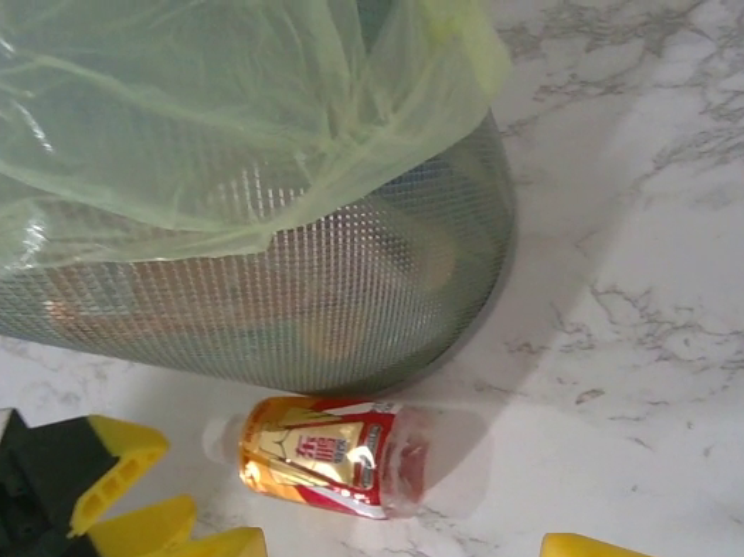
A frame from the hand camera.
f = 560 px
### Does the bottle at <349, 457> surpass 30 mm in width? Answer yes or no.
Yes.

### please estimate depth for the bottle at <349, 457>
The camera is 274 mm from the bottle at <349, 457>.

